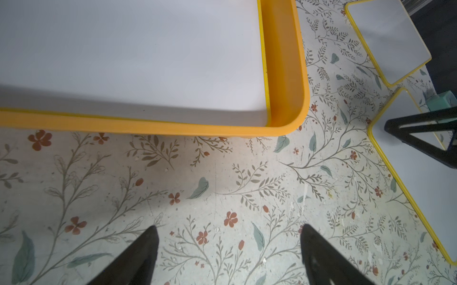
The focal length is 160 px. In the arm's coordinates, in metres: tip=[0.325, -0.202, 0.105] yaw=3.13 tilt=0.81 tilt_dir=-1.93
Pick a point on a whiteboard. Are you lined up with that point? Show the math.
Whiteboard: pixel (157, 59)
Where the gripper would land if lowered straight down: (200, 214)
Offset right in the picture ≈ -0.057 m
Offset up in the picture ≈ 0.140 m
Picture right, in the arm's axes = (cos(yaw), sin(yaw)) = (cos(3.13), sin(3.13)) = (-1.000, 0.012)
Picture up, in the arm's axes = (-sin(yaw), cos(yaw)) = (-0.012, -1.000)
Move = offset right × picture right + offset up × picture up = -0.057 × (-1.000, 0.012) + 0.140 × (-0.012, -1.000) = (0.055, -0.141) m
Goal = tip + move = (0.325, -0.202) + (0.055, -0.141) = (0.380, -0.343) m
Length of the move = √(0.055² + (-0.141)²) = 0.151 m
Lined up (within 0.02 m)? 0.151 ≥ 0.02, so no
